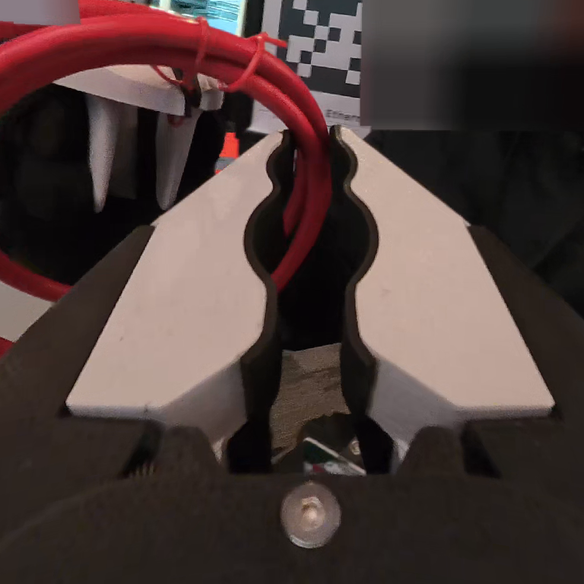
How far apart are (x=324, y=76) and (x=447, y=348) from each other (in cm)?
66.5

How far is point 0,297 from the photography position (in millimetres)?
618

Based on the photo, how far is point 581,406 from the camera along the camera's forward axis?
6.7 centimetres

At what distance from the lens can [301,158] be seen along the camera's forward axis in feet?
0.441

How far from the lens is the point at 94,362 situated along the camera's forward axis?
0.244ft

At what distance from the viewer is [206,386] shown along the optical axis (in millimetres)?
71

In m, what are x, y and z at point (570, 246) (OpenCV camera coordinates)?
(0.186, -0.032, 0.311)

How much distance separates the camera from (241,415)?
79mm

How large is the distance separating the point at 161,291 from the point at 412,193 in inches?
2.18

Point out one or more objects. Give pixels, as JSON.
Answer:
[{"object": "coiled red ethernet cable", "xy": [114, 38]}]

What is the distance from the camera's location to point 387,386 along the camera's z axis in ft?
0.237

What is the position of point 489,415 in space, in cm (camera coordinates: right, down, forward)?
(2.6, 1.5, 6.7)

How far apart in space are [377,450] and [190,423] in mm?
370

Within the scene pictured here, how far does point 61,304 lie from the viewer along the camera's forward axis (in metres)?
0.082
